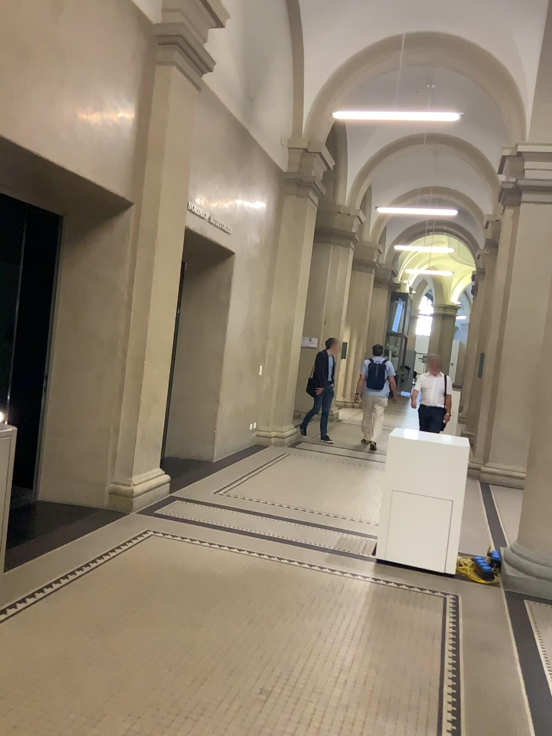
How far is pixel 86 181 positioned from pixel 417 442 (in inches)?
127

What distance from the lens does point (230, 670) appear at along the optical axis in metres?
2.95

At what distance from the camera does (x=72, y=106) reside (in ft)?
14.4

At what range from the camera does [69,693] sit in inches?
103

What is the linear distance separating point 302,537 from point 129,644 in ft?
6.91

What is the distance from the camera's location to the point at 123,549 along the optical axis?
14.3 ft

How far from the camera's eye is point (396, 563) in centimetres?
464

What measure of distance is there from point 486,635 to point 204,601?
1.68 m

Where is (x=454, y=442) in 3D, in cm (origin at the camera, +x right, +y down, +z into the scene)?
(137, 63, 468)

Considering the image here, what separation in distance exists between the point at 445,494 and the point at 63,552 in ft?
9.14

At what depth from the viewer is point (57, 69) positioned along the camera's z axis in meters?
4.17

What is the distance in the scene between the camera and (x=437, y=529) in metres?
4.67

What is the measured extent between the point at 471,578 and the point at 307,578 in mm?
1273

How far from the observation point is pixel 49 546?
166 inches

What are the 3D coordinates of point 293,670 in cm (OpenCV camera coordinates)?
(9, 153, 301)

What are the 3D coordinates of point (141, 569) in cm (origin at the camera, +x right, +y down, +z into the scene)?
(-89, 138, 403)

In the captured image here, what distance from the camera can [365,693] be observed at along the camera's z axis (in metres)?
2.88
